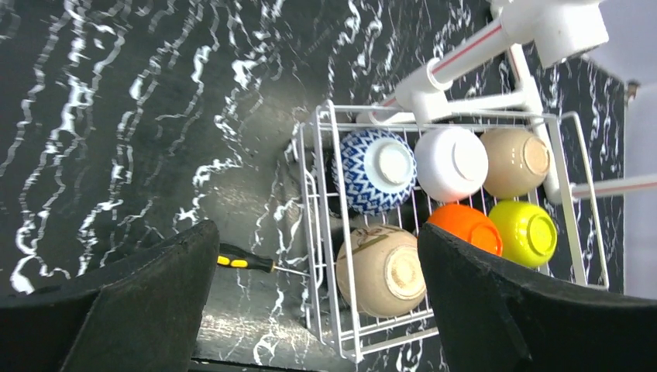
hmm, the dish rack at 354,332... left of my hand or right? Right.
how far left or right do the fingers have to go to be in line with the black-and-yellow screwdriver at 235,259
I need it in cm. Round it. Left 10 centimetres.
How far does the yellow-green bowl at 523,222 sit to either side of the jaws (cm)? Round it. Right 29 centimetres.
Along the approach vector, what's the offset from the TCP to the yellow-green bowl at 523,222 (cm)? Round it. 19 centimetres.
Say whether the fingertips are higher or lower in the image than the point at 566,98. Lower.
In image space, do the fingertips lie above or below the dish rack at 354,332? Above.
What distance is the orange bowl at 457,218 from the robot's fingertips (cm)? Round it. 35 centimetres.
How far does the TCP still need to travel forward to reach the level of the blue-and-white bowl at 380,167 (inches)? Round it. 7 inches.
